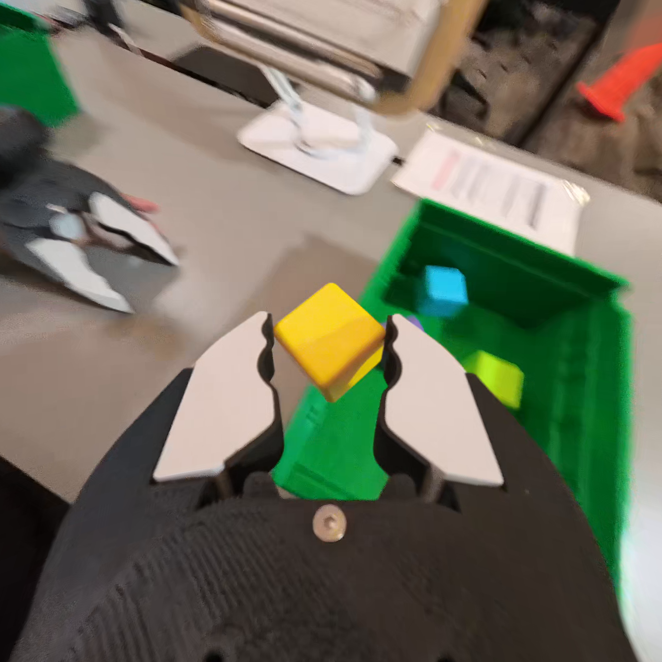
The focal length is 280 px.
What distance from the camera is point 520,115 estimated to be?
76.53 inches

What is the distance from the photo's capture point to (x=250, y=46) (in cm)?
30.8

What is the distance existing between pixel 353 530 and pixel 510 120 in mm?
2673

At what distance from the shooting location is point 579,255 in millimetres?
410

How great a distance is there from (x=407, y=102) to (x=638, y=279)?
41.2 cm

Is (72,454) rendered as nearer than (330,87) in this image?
Yes

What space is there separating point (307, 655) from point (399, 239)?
25.9 cm

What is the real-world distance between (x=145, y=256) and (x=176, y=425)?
1.141 feet

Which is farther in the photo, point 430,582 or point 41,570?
point 41,570

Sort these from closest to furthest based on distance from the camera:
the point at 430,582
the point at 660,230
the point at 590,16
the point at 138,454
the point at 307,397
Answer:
the point at 430,582
the point at 138,454
the point at 307,397
the point at 660,230
the point at 590,16

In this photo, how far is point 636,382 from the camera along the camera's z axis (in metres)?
0.33

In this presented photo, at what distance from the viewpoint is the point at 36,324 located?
0.29 meters

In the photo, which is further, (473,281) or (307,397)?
(473,281)

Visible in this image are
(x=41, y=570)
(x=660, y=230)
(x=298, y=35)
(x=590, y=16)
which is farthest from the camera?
(x=590, y=16)

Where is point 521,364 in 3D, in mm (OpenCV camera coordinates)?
(220, 39, 322)

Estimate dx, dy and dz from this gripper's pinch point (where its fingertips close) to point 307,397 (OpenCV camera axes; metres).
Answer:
(-0.015, 0.051, 0.040)

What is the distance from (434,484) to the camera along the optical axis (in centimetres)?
6.4

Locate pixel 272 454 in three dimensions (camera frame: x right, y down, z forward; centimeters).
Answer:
(-1.6, 3.3, 7.4)

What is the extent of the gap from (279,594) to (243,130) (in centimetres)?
58.3

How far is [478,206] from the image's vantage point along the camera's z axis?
43.6 centimetres

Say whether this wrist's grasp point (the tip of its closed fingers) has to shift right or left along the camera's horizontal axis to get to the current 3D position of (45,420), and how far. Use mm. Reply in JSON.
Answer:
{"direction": "left", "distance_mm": 262}

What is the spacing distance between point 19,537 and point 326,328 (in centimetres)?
33.7

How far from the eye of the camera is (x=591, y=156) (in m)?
1.80

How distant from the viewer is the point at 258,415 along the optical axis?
2.98 inches

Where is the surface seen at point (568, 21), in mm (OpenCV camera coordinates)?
(2320, -3032, 2718)

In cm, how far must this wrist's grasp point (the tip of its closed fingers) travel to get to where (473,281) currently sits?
25.4

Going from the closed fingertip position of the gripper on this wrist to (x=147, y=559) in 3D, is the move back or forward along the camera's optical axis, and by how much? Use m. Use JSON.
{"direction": "back", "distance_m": 0.100}
